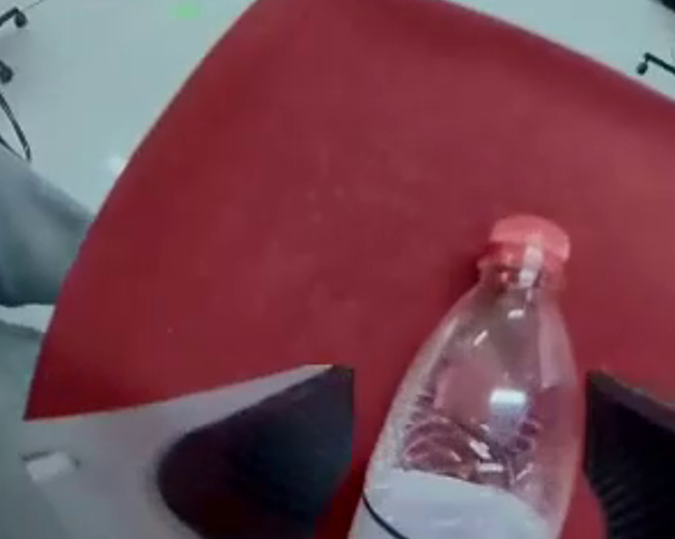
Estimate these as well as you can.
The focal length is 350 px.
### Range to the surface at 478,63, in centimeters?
Approximately 16.6 centimeters.

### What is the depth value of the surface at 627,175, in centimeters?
Approximately 14.6 centimeters.

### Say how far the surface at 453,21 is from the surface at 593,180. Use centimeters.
Approximately 12.9 centimeters.

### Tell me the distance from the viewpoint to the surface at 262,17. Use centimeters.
Approximately 18.6 centimeters.

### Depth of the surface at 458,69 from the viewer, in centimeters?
Approximately 16.7 centimeters.

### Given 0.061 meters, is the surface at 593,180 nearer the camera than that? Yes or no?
No.

